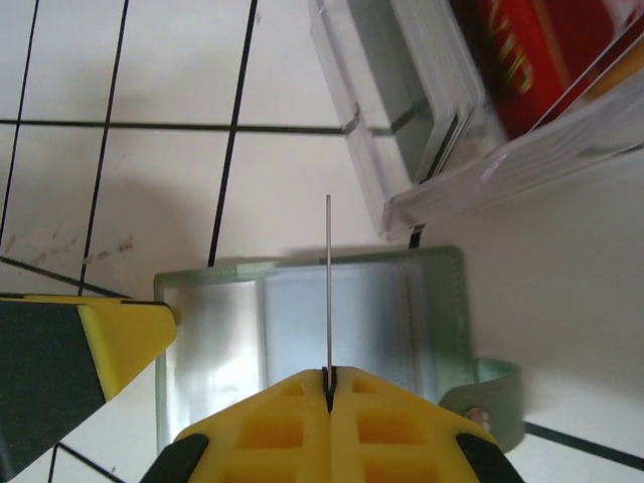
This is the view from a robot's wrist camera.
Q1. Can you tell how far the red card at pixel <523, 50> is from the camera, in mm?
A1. 104 mm.

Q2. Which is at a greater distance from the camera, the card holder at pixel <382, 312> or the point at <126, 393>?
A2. The point at <126, 393>.

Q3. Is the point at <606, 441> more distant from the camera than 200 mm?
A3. No.

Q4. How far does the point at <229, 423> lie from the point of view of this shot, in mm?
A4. 66 mm.

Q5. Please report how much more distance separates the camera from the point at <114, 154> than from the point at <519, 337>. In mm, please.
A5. 100 mm.

